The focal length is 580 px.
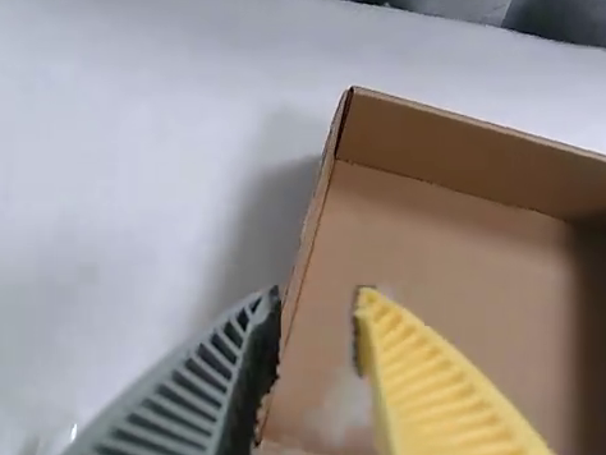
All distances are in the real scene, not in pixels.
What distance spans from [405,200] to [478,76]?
0.342 ft

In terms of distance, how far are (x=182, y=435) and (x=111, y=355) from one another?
0.540 feet

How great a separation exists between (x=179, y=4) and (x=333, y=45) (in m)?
0.096

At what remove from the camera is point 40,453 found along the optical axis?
0.724 feet

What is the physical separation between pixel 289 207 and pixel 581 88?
197 mm

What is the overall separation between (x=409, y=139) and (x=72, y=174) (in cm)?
16.2

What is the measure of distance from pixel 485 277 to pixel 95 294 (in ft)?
0.582

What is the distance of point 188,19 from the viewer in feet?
1.125

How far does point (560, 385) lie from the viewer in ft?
0.829

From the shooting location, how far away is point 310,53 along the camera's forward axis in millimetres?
338

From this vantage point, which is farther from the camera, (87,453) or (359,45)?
(359,45)

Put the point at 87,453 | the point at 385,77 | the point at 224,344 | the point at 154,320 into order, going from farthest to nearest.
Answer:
the point at 385,77 → the point at 154,320 → the point at 224,344 → the point at 87,453

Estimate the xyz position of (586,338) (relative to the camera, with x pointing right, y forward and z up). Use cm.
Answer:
(13.1, 26.5, -5.1)

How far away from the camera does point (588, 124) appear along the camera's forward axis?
12.77 inches

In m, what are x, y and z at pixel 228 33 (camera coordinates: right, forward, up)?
(-0.044, 0.340, 0.115)

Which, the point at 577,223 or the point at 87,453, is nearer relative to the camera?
the point at 87,453

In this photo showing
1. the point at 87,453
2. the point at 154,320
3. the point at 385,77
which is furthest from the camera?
the point at 385,77

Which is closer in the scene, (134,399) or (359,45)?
(134,399)

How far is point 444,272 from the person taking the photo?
10.79 inches

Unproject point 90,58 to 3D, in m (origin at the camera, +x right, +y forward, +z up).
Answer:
(-0.116, 0.318, 0.093)

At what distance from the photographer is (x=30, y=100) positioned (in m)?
0.298

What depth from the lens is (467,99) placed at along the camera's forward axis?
327mm

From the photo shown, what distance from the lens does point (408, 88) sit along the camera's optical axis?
329 millimetres
